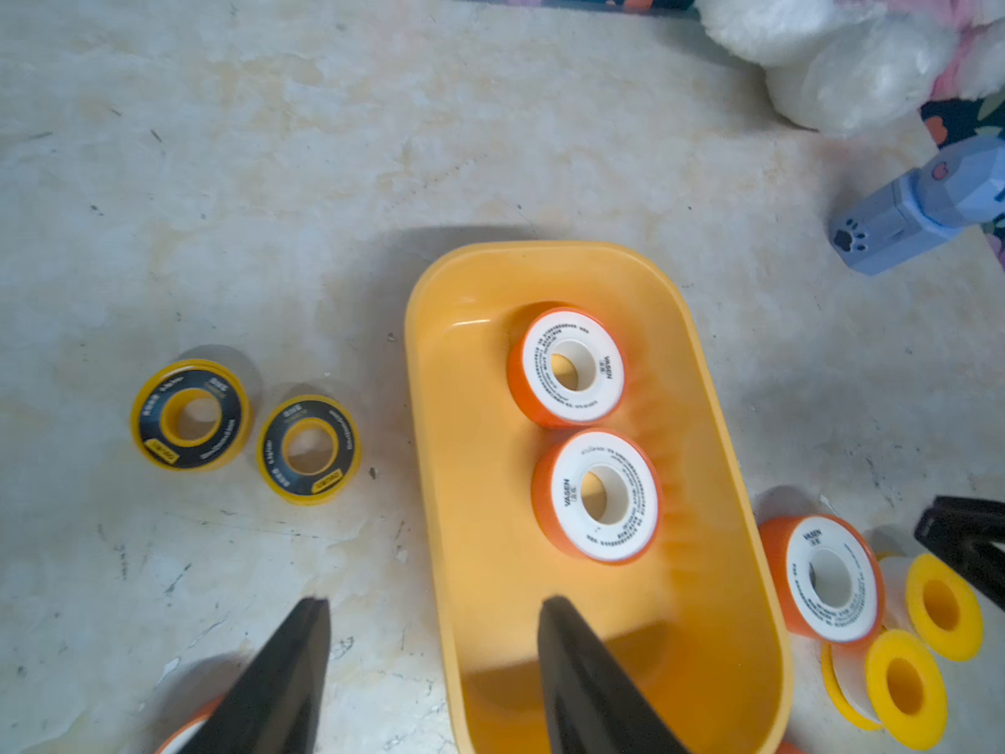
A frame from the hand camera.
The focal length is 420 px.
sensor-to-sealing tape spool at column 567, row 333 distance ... 26 cm
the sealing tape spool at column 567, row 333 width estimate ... 7 cm
